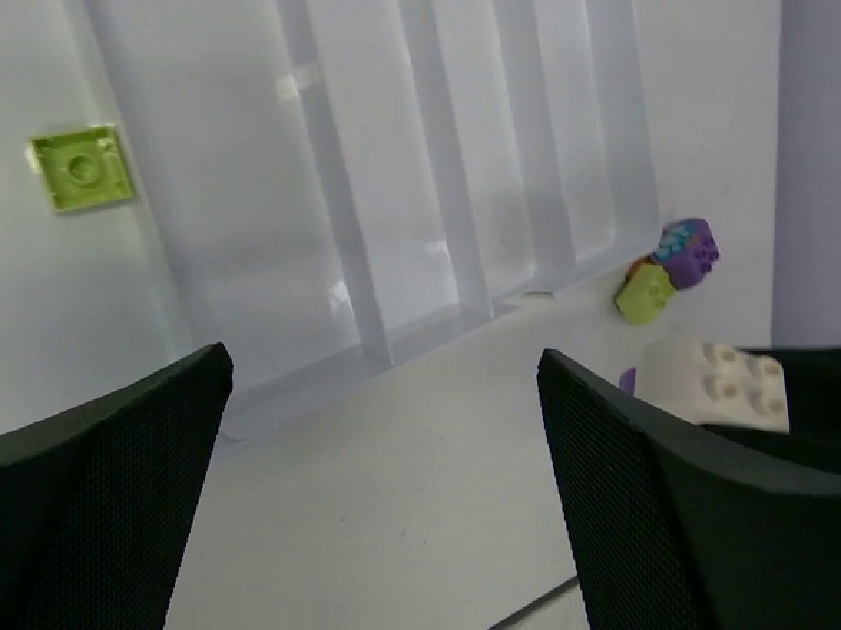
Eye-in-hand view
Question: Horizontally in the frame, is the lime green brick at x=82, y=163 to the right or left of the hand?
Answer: Left.

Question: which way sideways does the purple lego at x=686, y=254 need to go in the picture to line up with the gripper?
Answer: Left.

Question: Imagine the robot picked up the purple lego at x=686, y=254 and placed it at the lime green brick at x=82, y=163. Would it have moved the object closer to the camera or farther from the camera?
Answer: Closer.

